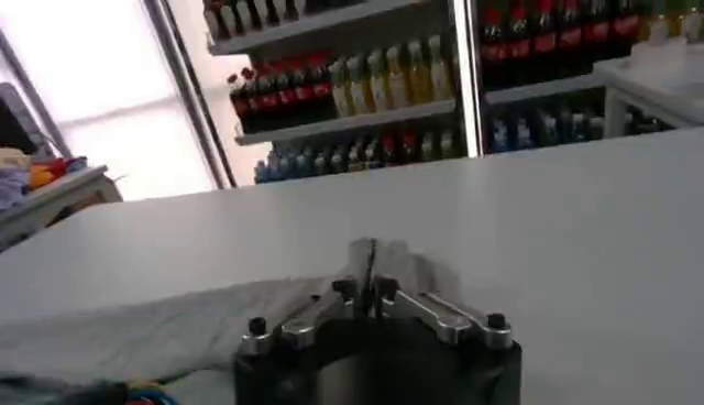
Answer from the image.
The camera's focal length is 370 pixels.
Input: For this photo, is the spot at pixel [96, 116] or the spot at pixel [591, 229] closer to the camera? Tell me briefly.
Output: Going with the spot at pixel [591, 229].
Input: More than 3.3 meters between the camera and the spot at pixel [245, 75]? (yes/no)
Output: No
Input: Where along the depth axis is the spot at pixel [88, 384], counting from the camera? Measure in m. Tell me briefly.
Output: The camera is 0.31 meters from the spot at pixel [88, 384].
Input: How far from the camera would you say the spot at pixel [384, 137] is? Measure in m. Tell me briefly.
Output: Looks like 1.53 meters.
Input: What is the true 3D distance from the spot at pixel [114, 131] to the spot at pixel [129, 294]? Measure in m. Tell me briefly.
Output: Roughly 2.60 meters.
